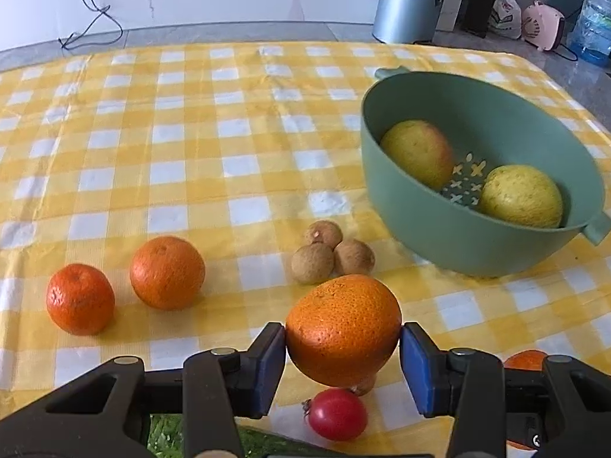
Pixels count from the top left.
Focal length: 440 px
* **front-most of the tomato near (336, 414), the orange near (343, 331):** the orange
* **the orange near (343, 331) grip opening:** 4.0 cm
